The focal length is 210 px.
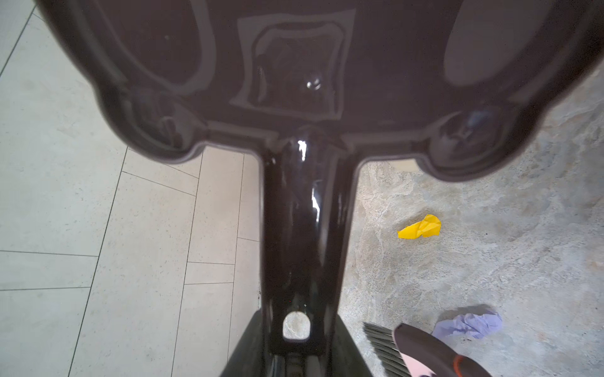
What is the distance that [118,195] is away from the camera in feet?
1.050

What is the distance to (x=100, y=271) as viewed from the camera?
29.1cm

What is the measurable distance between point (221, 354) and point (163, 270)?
208 mm

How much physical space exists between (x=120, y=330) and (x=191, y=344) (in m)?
0.126

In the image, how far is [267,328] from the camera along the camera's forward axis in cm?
6.9

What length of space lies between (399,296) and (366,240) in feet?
0.330

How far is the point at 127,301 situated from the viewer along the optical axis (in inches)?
12.24

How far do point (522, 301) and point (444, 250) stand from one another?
0.100m

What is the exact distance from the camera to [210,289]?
0.431 m

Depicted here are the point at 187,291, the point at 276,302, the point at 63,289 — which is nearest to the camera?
the point at 276,302

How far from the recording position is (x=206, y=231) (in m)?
0.442

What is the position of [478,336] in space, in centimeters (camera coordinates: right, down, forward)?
(25.8, 17.4, 29.0)

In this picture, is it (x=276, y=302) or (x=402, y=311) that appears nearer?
(x=276, y=302)

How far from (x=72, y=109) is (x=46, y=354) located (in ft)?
0.944

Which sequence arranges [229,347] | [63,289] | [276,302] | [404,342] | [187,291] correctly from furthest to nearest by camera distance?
1. [229,347]
2. [187,291]
3. [63,289]
4. [404,342]
5. [276,302]

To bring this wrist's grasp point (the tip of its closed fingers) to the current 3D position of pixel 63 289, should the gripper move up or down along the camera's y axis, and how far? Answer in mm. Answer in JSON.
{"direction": "down", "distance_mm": 50}

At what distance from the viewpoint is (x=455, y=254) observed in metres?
0.329

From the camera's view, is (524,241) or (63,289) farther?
(524,241)

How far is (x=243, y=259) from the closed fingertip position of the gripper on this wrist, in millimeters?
446

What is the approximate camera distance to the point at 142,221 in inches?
13.55

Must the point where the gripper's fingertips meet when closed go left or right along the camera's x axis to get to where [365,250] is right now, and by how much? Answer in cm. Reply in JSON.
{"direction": "right", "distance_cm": 13.9}

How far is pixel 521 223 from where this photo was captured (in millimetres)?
302

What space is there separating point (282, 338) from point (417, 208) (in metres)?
0.380

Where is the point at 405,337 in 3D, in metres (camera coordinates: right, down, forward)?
(0.119, 0.133, 0.219)

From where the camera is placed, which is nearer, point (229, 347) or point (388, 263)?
point (388, 263)

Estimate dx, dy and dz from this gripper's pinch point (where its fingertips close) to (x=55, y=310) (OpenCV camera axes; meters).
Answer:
(-0.283, 0.071, 0.157)

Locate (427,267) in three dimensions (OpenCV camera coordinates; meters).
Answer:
(0.221, 0.102, 0.344)
